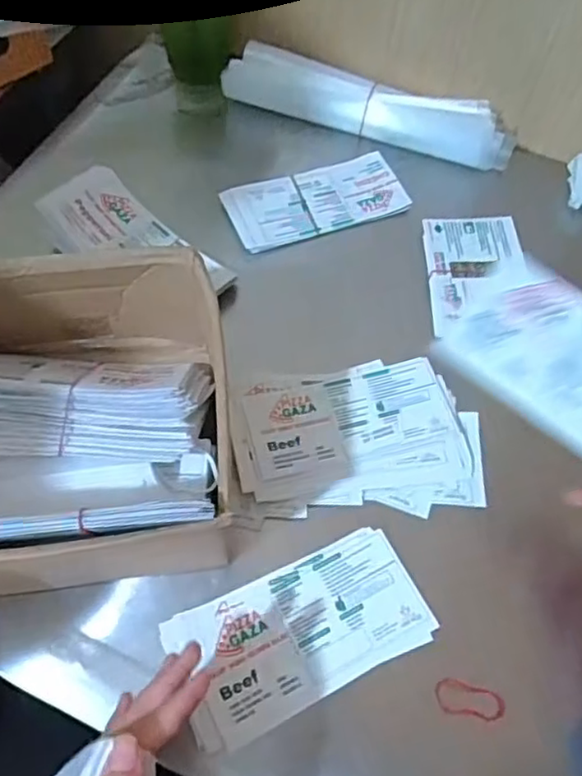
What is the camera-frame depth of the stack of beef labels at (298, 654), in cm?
40.2
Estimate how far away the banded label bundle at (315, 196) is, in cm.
57.2
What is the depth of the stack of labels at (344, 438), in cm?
46.4
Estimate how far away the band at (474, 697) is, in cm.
39.1
